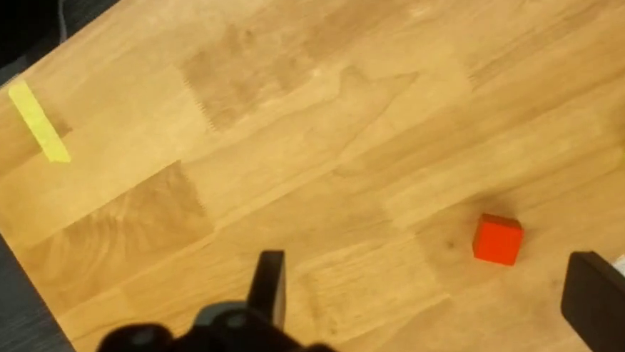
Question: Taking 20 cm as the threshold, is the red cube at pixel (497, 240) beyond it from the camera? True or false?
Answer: true

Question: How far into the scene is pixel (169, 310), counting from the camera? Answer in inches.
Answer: 21.3 in

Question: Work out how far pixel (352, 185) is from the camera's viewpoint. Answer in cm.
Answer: 47.0 cm

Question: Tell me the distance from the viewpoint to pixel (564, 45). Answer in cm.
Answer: 41.0 cm

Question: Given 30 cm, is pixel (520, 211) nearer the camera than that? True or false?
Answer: false

